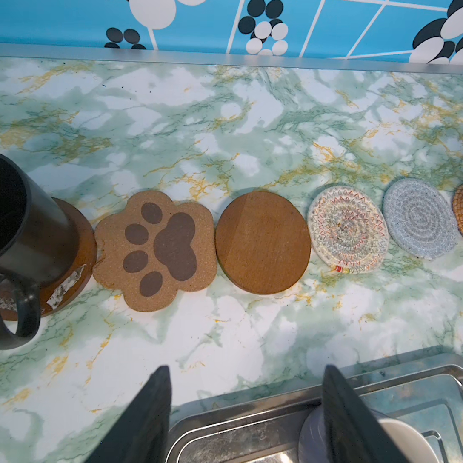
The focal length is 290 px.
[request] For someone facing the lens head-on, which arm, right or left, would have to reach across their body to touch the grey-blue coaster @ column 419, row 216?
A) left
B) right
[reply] B)
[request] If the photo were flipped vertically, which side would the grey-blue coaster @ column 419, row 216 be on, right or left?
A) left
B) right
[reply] B)
